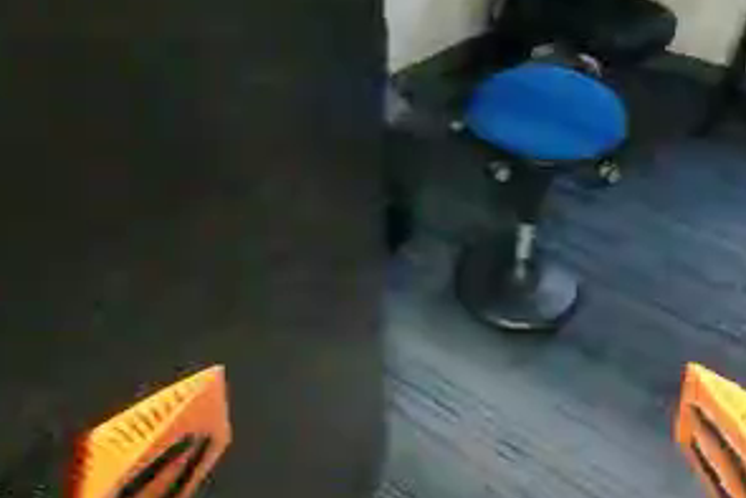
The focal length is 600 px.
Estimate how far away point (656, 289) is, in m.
1.644
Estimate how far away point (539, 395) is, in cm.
133.7
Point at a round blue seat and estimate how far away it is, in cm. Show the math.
Position in the image: (537, 112)
Edges: (466, 113), (625, 113)
Size in pixels = 625 - 466 = 159 px
Actual size ≈ 32.2 cm
Depth = focal length × actual size / size in pixels = 600 × 32.2 / 159 = 121.5 cm
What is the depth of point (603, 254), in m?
1.757
